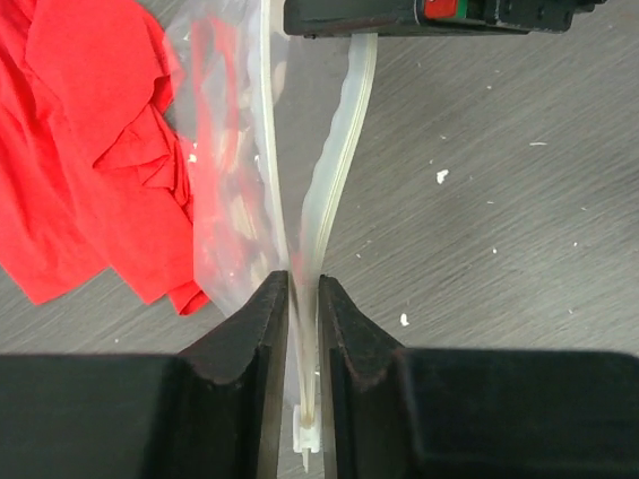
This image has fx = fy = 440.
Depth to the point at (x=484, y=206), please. approx. 308 mm
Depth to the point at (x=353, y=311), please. approx. 109 mm
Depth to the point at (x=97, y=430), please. approx. 31 mm
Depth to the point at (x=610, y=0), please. approx. 283 mm
